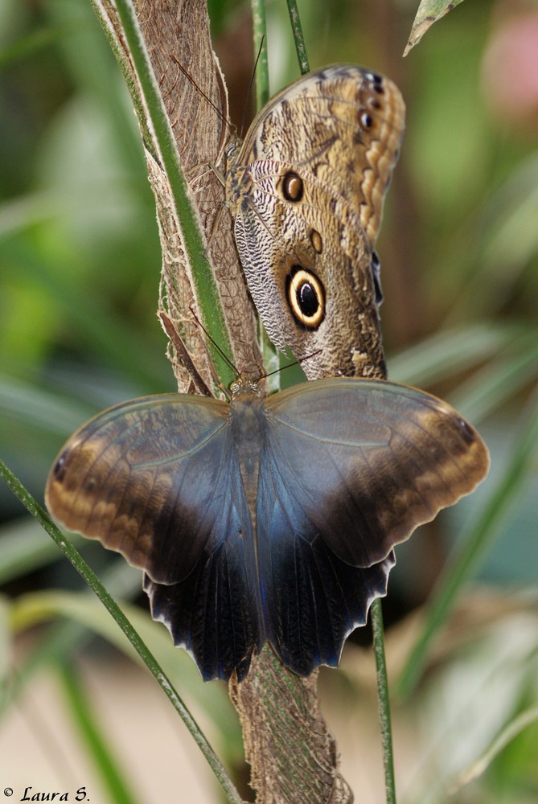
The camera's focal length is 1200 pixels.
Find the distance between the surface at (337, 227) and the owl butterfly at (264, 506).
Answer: about 9.2 cm
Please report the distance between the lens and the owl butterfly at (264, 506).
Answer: about 37.1 cm
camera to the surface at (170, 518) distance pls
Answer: about 35.4 cm
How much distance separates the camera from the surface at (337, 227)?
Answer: about 38.4 cm
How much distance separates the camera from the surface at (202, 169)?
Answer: about 31.5 cm
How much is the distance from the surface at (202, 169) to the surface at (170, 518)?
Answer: about 10.3 cm
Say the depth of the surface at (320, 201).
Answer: about 38.7 cm
